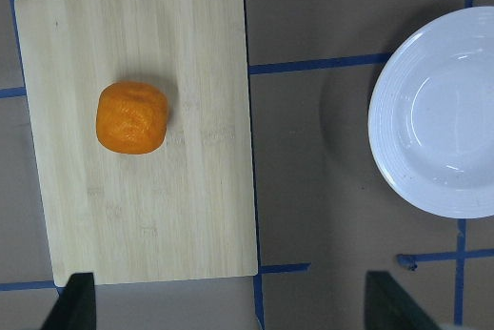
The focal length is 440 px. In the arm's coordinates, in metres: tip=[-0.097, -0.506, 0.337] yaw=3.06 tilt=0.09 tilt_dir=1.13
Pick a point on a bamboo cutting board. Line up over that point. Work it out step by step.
Bamboo cutting board: at (167, 214)
Spot straight below the gripper: (212, 121)
Error right in the picture ≈ -0.051 m
Error up in the picture ≈ -0.107 m
Picture right, in the arm's axes = (cos(yaw), sin(yaw)) = (cos(3.06), sin(3.06)) = (-0.997, 0.082)
Picture up, in the arm's axes = (-sin(yaw), cos(yaw)) = (-0.082, -0.997)
Move = error right · picture right + error up · picture up = -0.051 · (-0.997, 0.082) + (-0.107) · (-0.082, -0.997) = (0.060, 0.102) m
Target = tip + move = (-0.097, -0.506) + (0.060, 0.102) = (-0.037, -0.404) m
Length of the move = √(0.060² + 0.102²) = 0.118 m
Lined up to begin with (within 0.02 m)? 0.118 ≥ 0.02, so no
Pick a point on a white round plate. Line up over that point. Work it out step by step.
White round plate: at (431, 108)
Spot straight below the gripper: (212, 121)
Error right in the picture ≈ 0.237 m
Error up in the picture ≈ 0.013 m
Picture right, in the arm's axes = (cos(yaw), sin(yaw)) = (cos(3.06), sin(3.06)) = (-0.997, 0.082)
Picture up, in the arm's axes = (-sin(yaw), cos(yaw)) = (-0.082, -0.997)
Move = error right · picture right + error up · picture up = 0.237 · (-0.997, 0.082) + 0.013 · (-0.082, -0.997) = (-0.237, 0.006) m
Target = tip + move = (-0.097, -0.506) + (-0.237, 0.006) = (-0.334, -0.500) m
Length of the move = √((-0.237)² + 0.006²) = 0.237 m
Lined up to begin with (within 0.02 m)? 0.237 ≥ 0.02, so no
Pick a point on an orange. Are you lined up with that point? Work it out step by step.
Orange: at (133, 108)
Spot straight below the gripper: (212, 121)
Error right in the picture ≈ -0.076 m
Error up in the picture ≈ 0.024 m
Picture right, in the arm's axes = (cos(yaw), sin(yaw)) = (cos(3.06), sin(3.06)) = (-0.997, 0.082)
Picture up, in the arm's axes = (-sin(yaw), cos(yaw)) = (-0.082, -0.997)
Move = error right · picture right + error up · picture up = -0.076 · (-0.997, 0.082) + 0.024 · (-0.082, -0.997) = (0.074, -0.030) m
Target = tip + move = (-0.097, -0.506) + (0.074, -0.030) = (-0.023, -0.536) m
Length of the move = √(0.074² + (-0.030)²) = 0.080 m
Lined up (within 0.02 m)? 0.080 ≥ 0.02, so no
